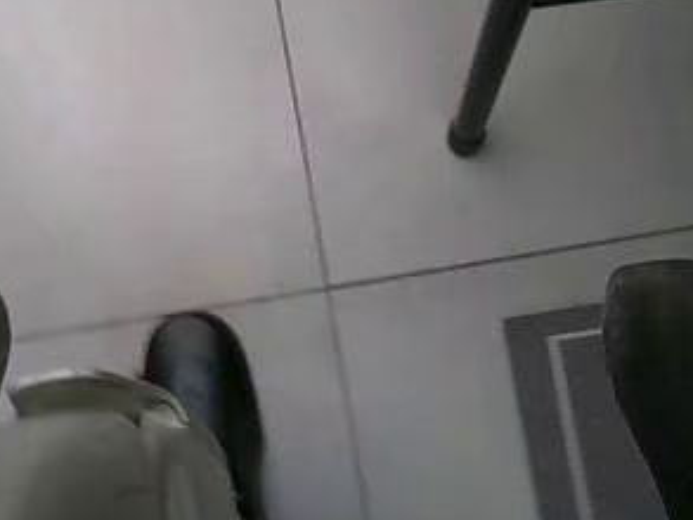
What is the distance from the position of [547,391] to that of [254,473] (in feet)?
0.629

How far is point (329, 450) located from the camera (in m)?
0.633

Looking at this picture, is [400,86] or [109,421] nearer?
[109,421]

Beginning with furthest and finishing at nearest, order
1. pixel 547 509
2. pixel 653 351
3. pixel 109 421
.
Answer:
pixel 547 509 > pixel 109 421 > pixel 653 351

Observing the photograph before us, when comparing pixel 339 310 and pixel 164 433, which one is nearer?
pixel 164 433

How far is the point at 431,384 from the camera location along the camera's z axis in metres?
0.631

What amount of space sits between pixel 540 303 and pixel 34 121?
0.353 meters

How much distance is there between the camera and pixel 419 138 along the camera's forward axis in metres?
0.631

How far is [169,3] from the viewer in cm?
62.7

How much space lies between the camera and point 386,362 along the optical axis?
632 millimetres

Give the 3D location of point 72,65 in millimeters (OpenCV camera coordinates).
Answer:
(-185, -132, 626)

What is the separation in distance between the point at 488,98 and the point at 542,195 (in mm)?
99

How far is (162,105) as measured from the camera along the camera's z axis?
24.72 inches

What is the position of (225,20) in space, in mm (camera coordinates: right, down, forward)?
(-81, -160, 627)

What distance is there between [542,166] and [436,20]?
11.7cm

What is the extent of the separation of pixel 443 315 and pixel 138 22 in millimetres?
279

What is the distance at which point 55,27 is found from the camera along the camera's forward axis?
24.60 inches

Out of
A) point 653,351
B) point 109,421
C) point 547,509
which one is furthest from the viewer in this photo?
point 547,509

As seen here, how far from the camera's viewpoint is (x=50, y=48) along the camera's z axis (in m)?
0.625

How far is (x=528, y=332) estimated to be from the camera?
2.055 feet

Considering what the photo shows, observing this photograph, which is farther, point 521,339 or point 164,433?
point 521,339

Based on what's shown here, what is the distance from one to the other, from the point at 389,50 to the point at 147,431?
0.366 metres

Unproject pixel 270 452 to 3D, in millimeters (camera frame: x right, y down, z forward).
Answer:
(-51, 124, 632)
